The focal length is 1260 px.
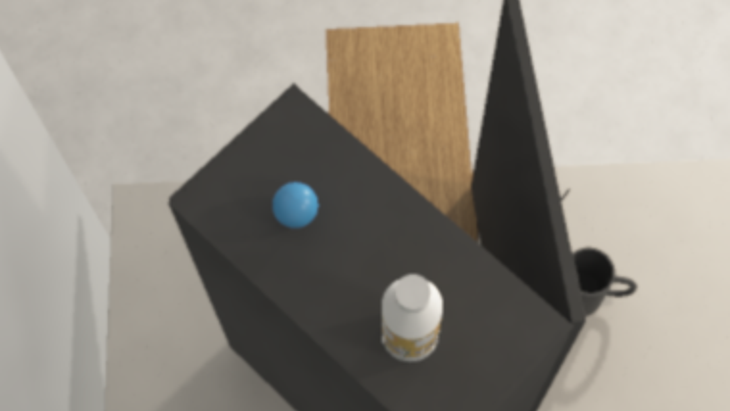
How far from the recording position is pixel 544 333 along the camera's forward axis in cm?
117.6

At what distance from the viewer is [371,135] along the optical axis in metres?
1.848

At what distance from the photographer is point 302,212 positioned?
118.4 cm

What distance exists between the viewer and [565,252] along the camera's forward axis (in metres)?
1.205

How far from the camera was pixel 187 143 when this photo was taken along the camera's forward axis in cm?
263.8

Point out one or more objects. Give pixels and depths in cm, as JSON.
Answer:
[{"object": "bottle", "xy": [412, 317], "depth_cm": 106.8}, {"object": "ball", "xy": [294, 204], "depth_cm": 118.2}, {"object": "mug", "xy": [598, 277], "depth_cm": 174.4}]

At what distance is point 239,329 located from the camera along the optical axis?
59.92 inches

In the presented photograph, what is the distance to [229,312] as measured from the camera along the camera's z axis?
1473 mm
